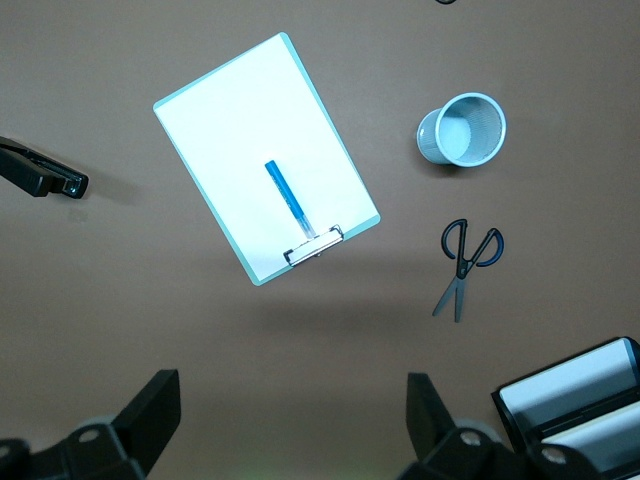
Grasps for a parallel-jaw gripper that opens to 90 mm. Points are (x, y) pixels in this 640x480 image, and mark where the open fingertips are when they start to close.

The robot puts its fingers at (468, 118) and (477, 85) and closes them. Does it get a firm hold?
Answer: Yes

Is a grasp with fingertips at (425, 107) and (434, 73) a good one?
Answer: No

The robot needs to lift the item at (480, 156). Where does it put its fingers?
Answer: [[412, 143], [450, 129]]

